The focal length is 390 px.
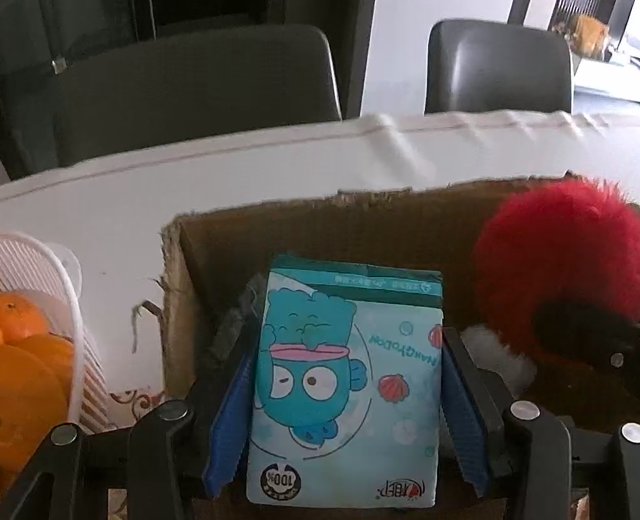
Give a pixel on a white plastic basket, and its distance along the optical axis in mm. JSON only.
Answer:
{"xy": [29, 264], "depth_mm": 250}

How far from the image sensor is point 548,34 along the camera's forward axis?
0.57 m

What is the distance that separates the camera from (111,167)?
0.41m

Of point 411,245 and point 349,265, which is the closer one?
point 349,265

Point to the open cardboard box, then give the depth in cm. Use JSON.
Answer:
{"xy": [289, 226], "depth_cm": 17.0}

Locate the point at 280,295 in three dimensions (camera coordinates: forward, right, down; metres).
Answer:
(0.108, -0.011, 0.010)

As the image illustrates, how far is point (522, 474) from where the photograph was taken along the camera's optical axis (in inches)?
2.24

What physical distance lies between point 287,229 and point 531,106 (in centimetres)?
64.6

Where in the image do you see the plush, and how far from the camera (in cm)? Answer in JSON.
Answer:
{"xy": [568, 264], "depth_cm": 10.8}

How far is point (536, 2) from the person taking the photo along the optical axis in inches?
80.24

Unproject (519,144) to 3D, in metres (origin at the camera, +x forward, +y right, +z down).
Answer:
(0.476, 0.276, -0.159)

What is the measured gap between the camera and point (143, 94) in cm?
40.4

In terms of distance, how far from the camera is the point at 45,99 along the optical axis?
1.08 m

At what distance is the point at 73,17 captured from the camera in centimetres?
90.3

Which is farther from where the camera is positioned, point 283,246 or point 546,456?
point 283,246

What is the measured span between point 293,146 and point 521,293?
36.3 centimetres

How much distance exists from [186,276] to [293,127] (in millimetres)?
348

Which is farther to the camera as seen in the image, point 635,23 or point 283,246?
point 635,23

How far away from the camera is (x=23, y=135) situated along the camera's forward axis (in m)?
1.15

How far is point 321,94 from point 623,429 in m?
0.47

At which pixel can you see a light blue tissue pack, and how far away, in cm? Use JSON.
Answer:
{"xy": [349, 387], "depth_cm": 9.8}
